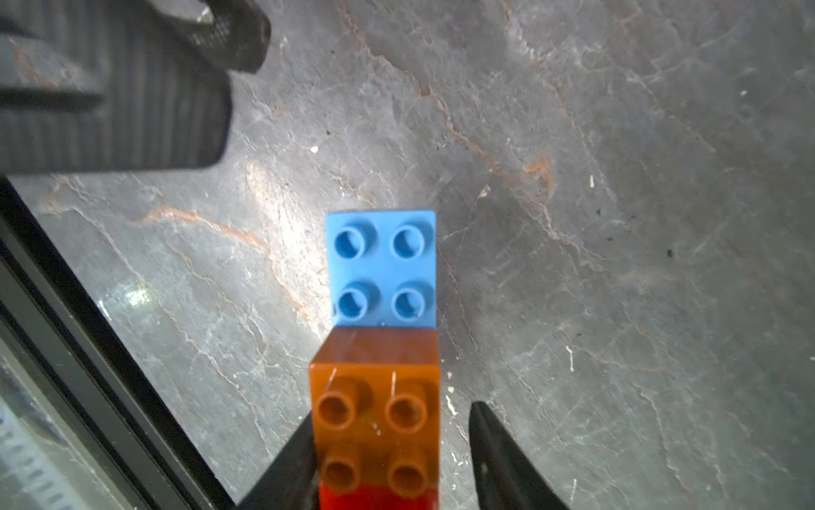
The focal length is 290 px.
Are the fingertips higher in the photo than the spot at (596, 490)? yes
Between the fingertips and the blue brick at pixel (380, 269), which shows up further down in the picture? the fingertips
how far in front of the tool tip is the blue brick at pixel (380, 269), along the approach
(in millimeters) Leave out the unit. 9
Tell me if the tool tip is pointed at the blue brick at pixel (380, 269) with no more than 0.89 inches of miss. no
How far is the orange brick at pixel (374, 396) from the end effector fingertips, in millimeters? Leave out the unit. 33
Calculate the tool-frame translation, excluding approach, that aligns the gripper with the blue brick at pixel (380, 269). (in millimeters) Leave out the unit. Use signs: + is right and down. -6, -48
